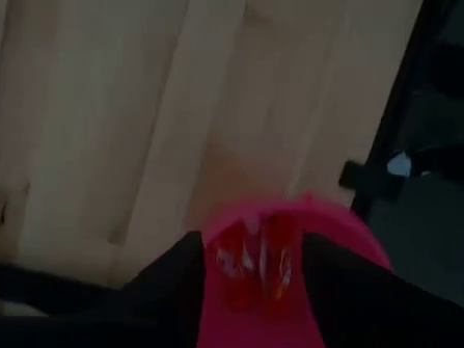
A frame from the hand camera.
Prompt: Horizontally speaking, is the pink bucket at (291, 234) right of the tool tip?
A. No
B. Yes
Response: B. Yes

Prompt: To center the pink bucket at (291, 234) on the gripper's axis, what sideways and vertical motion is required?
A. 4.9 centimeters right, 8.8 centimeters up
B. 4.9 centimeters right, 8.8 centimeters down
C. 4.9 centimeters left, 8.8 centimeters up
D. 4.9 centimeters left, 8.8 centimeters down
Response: B. 4.9 centimeters right, 8.8 centimeters down

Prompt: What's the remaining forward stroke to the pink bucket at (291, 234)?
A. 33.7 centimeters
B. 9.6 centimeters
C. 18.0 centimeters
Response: C. 18.0 centimeters

